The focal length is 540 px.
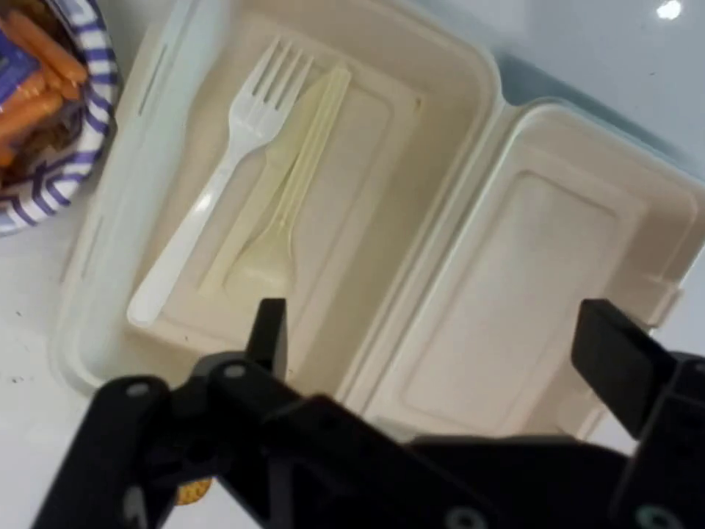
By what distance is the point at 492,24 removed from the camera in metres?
0.296

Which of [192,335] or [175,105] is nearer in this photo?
[175,105]

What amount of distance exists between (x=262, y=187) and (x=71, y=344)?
0.143 meters

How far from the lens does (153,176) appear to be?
28.7cm

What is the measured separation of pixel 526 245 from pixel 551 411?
0.113m

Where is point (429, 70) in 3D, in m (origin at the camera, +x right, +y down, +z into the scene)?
(0.040, -0.101, 0.281)

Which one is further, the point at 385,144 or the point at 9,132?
the point at 385,144

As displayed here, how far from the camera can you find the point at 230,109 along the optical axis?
0.285m

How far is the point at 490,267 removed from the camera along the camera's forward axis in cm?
33.3

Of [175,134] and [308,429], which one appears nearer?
[308,429]

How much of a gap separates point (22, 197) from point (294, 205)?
0.448 ft

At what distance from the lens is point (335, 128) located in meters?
0.297

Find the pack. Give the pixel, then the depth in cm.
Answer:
(507, 294), 34.0 cm

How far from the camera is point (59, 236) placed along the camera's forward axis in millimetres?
288

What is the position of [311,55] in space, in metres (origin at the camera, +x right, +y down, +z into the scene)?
(-0.022, -0.111, 0.285)

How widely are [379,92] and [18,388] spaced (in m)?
0.268

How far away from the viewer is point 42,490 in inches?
12.89

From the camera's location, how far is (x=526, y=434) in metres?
0.367

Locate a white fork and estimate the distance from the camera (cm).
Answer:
[207, 195], 29.5 cm
